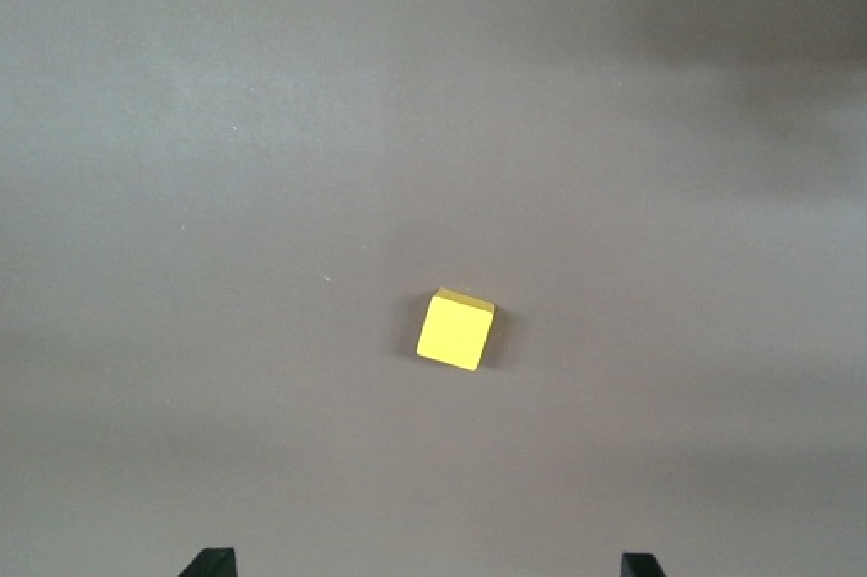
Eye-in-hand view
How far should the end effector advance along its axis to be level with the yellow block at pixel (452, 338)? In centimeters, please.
35.3 centimeters

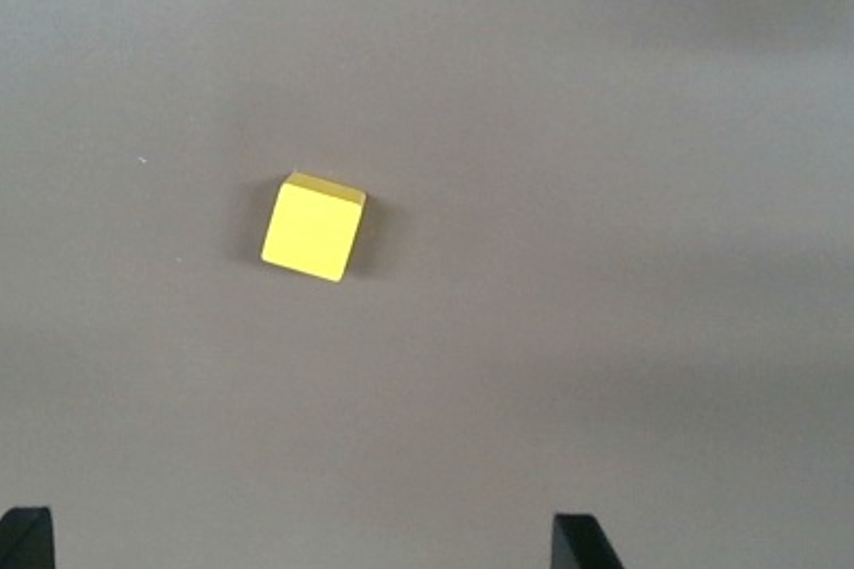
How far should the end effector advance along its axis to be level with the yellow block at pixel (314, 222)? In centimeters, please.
34.1 centimeters

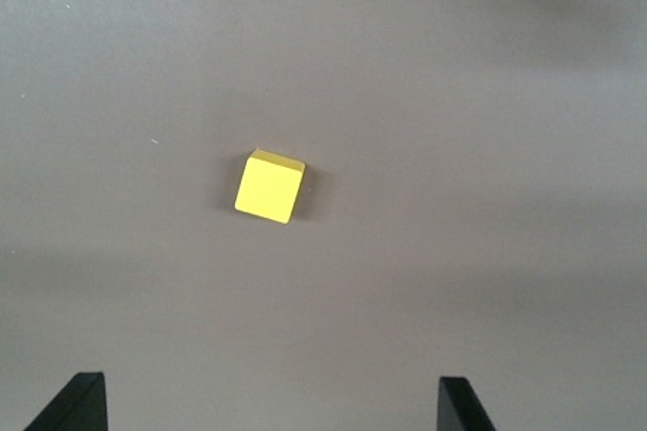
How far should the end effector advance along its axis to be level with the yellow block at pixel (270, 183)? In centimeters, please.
33.7 centimeters

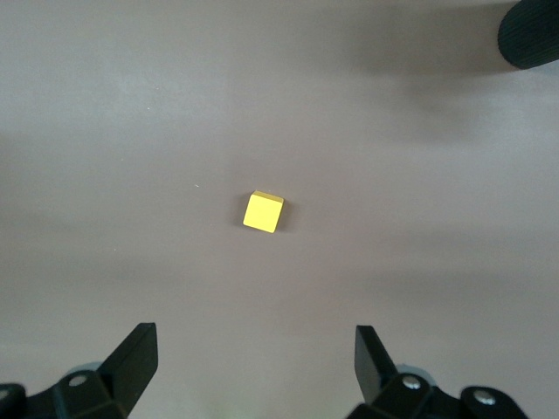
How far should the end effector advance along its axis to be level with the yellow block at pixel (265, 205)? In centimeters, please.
35.4 centimeters

